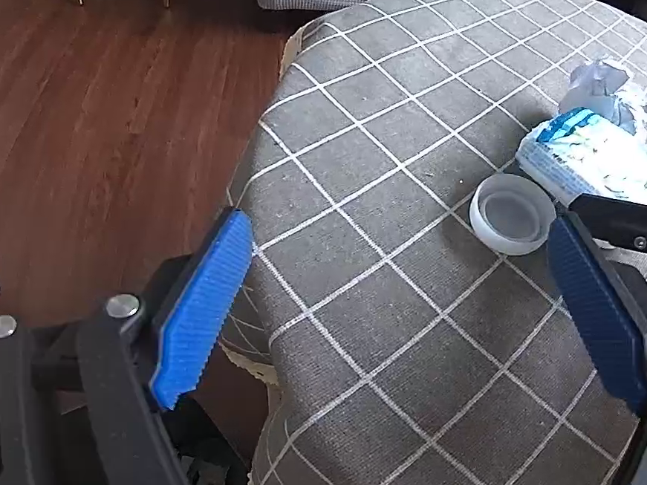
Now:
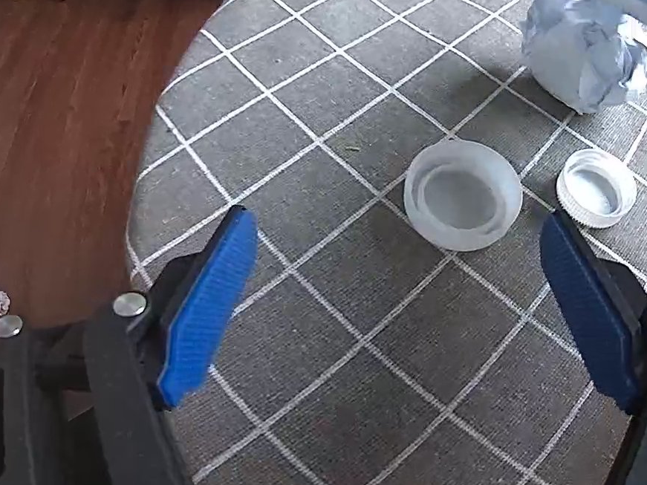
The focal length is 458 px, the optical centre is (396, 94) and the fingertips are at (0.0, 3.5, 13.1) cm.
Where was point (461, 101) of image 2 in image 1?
[507, 147]
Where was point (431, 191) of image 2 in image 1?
[489, 209]
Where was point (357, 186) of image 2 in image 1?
[433, 202]
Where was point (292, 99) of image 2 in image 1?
[378, 131]
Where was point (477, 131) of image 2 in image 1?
[519, 170]
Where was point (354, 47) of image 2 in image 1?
[423, 96]
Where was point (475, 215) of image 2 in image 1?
[520, 228]
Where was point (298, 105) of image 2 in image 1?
[383, 136]
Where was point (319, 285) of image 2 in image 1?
[409, 272]
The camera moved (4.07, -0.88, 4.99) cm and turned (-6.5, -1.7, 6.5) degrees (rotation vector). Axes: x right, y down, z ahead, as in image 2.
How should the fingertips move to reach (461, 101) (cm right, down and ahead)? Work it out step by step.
Same point in image 1: (507, 147)
Lens distortion: small
Corrected for the turn = (507, 147) rotated by (6.5, 1.7, -6.5) degrees = (523, 81)
Shift in x = 523 - 461 = 62 px
Pixels from centre = 523 - 396 = 127 px
Depth = (focal length * move right - pixels from centre * move ahead) / shift = (458 * 4.07 - 127 * 4.99) / 62 = (1864.06 - 633.73) / 62 = 1230.33 / 62 = 19.8 cm
Right of the camera = (x - centre x) * depth / focal length = (461 - 396) * 19.8 / 458 = 2.8 cm
Down from the camera = (y - centre y) * depth / focal length = (101 - 94) * 19.8 / 458 = 0.3 cm
From the fingertips = (right, down, depth) - fingertips = (2.8, 0.3, 19.8) - (0.0, 3.5, 13.1) = (2.8, -3.2, 6.7) cm
Between the fingers? no
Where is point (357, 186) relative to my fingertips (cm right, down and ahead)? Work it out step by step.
Same point in image 1: (433, 202)
Lens distortion: small
Corrected for the turn = (433, 202) rotated by (6.5, 1.7, -6.5) degrees = (455, 143)
Shift in x = 455 - 357 = 98 px
Pixels from centre = 455 - 396 = 59 px
Depth = (focal length * move right - pixels from centre * move ahead) / shift = (458 * 4.07 - 59 * 4.99) / 98 = (1864.06 - 294.41) / 98 = 1569.65 / 98 = 16.0 cm
Right of the camera = (x - centre x) * depth / focal length = (357 - 396) * 16.0 / 458 = -1.4 cm
Down from the camera = (y - centre y) * depth / focal length = (186 - 94) * 16.0 / 458 = 3.2 cm
From the fingertips = (right, down, depth) - fingertips = (-1.4, 3.2, 16.0) - (0.0, 3.5, 13.1) = (-1.4, -0.3, 2.9) cm
Between the fingers? no
